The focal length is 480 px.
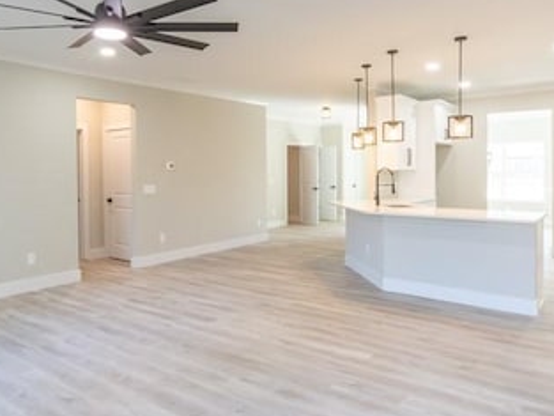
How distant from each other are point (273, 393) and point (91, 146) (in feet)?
18.7

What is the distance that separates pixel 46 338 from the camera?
159 inches

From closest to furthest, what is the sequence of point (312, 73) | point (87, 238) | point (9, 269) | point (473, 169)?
point (9, 269) → point (312, 73) → point (87, 238) → point (473, 169)

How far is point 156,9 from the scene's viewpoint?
2.75m

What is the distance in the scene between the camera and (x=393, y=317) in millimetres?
4726

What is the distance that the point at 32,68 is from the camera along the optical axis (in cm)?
543

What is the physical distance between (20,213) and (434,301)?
4733 millimetres

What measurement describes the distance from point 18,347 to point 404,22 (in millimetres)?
4273

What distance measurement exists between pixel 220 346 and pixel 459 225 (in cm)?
280

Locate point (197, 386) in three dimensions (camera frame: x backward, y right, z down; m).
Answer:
(-3.24, -0.54, 1.17)

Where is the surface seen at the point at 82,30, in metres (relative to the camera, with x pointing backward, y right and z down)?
(-4.38, -1.89, -1.71)

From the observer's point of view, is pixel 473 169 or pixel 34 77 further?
pixel 473 169

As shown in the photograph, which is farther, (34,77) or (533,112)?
(533,112)

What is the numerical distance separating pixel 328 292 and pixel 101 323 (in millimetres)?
2490

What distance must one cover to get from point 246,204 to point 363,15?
5368 millimetres

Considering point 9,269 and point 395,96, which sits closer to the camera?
point 9,269

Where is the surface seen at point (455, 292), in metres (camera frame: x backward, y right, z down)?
(-5.26, 1.81, 0.85)

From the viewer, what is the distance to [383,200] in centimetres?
811

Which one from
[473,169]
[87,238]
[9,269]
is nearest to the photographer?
[9,269]

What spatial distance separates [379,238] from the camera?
587 cm

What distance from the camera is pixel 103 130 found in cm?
756

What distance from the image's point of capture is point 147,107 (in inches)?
270

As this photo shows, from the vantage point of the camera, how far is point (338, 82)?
702 centimetres
